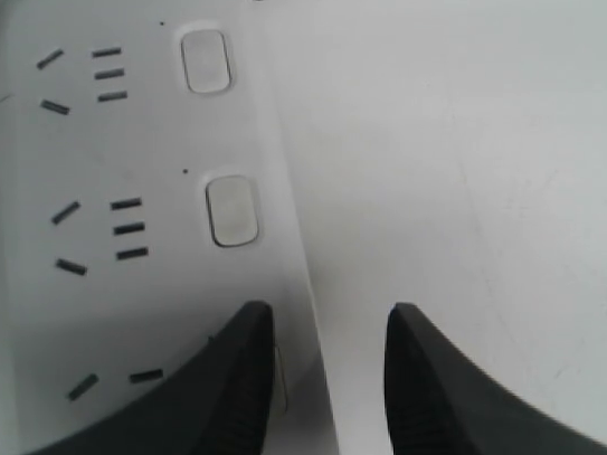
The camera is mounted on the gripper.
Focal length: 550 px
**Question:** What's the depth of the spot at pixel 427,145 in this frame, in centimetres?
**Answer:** 16.8 centimetres, roughly.

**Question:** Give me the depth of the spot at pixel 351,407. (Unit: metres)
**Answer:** That's 0.153 metres.

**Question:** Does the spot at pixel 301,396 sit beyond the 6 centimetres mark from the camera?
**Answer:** Yep.

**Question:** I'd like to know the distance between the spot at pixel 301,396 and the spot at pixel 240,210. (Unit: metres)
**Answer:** The distance is about 0.047 metres.

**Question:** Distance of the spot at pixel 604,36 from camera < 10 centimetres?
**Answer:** Nope.

